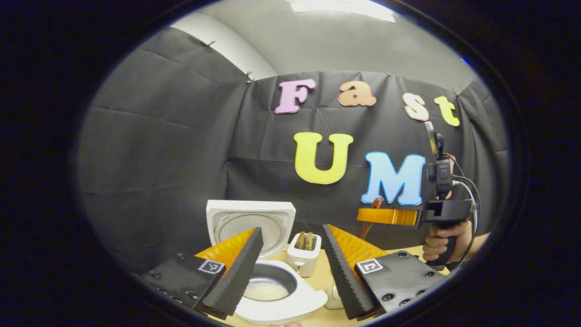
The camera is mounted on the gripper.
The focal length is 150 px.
Which is closer to where the photo was taken from, the point at (x=392, y=107) or the point at (x=275, y=221)?
=> Going with the point at (x=275, y=221).
Order the point at (x=241, y=152) and the point at (x=332, y=117) by distance to the camera: which is closest?
=> The nearer one is the point at (x=332, y=117).
From the camera, how far is the point at (x=318, y=210)? Give it in centimetres.
=> Roughly 81.3 cm.
The point at (x=299, y=249) is how far from the camera? Give it in centimetres.
=> Somewhere near 53.8 cm.
how far away is the point at (x=318, y=210) from the point at (x=275, y=221)
Give it in centimetres.
=> It's about 46.0 cm.
